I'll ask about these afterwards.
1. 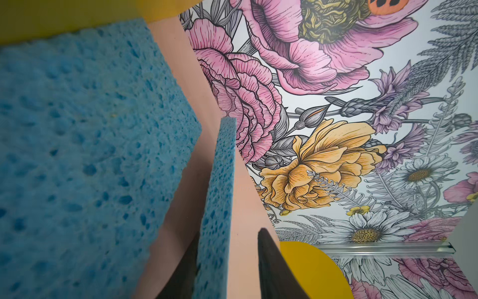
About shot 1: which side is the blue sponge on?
left

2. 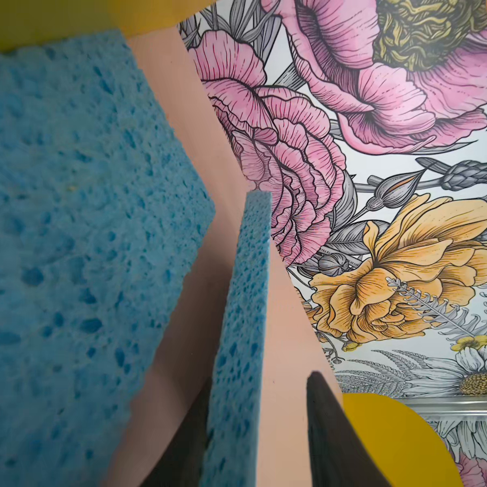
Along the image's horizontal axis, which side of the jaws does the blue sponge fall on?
left

